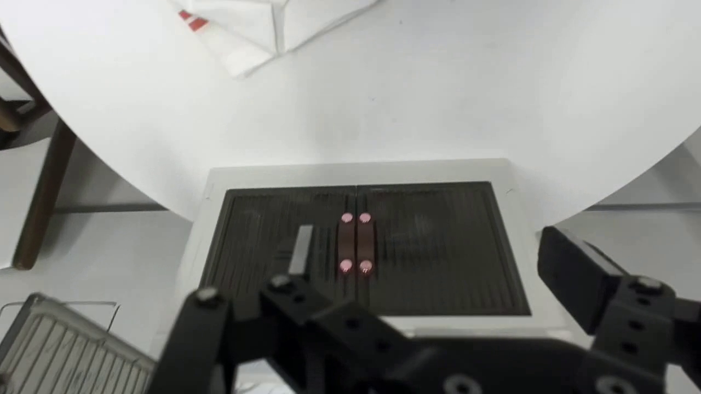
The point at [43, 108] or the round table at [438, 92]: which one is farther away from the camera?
The point at [43, 108]
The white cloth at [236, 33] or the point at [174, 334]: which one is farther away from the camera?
The white cloth at [236, 33]
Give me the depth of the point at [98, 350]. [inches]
14.0 inches
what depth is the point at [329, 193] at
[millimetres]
613 millimetres
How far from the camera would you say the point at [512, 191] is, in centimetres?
59.2 centimetres
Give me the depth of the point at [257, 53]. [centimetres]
52.7 centimetres
